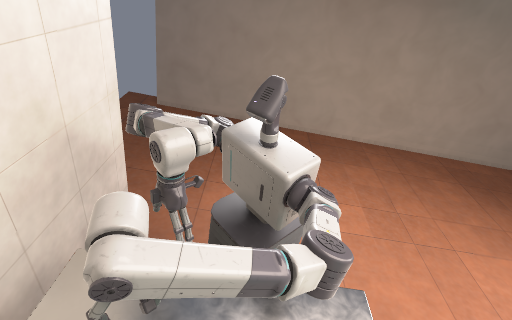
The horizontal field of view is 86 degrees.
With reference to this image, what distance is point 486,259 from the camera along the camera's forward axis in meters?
2.531

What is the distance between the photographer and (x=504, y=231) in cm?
293.6

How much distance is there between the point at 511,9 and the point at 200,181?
4.257 m

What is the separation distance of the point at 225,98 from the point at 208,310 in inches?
128.81

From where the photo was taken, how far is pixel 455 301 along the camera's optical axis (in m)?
2.091

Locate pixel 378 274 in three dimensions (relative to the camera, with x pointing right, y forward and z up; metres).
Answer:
(0.968, 2.166, -0.904)

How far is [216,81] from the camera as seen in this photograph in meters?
3.691

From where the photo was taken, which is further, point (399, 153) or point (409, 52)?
point (399, 153)

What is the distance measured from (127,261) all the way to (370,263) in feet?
7.630

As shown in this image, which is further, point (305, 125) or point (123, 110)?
point (305, 125)

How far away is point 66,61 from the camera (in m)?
0.905

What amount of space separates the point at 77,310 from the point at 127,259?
2.128ft

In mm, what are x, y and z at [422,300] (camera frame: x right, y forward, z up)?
(1241, 2044, -1048)

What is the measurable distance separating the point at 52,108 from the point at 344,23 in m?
3.254

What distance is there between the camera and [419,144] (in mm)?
4093

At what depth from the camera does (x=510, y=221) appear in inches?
122.52

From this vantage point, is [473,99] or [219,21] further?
[473,99]

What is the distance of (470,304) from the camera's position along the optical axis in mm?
2093

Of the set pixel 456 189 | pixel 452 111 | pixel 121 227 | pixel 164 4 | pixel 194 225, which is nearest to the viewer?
pixel 121 227

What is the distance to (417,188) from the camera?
3326 mm

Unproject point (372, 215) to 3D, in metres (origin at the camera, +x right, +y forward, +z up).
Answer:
(1.168, 2.750, -0.557)

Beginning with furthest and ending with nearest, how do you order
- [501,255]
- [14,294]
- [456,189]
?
[456,189], [501,255], [14,294]

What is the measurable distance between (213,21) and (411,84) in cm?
266.1
